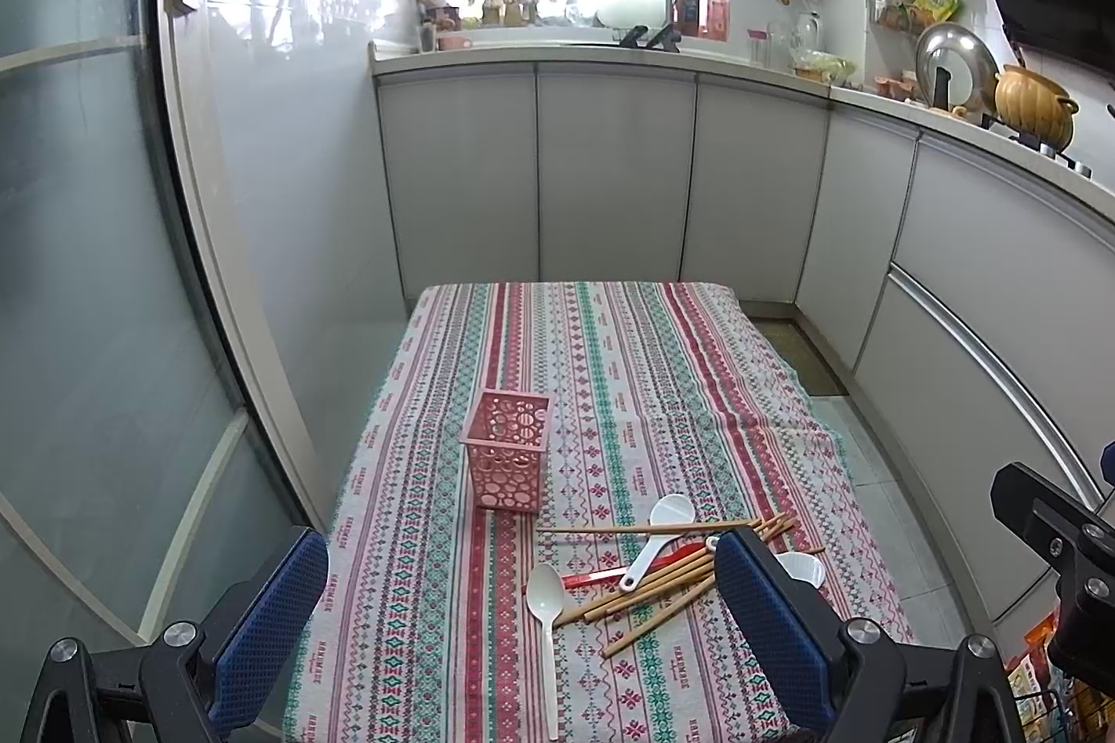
More than 110 millimetres wide: is that true of the pink lattice basket at column 501, row 472? Reply YES or NO.
=> NO
Let me know the length of the pink lattice basket at column 501, row 472. Report lengths in millimeters.
=> 122
Which is nearest the camera out of the wooden chopstick at column 688, row 596 and the pink lattice basket at column 501, row 472?
=> wooden chopstick
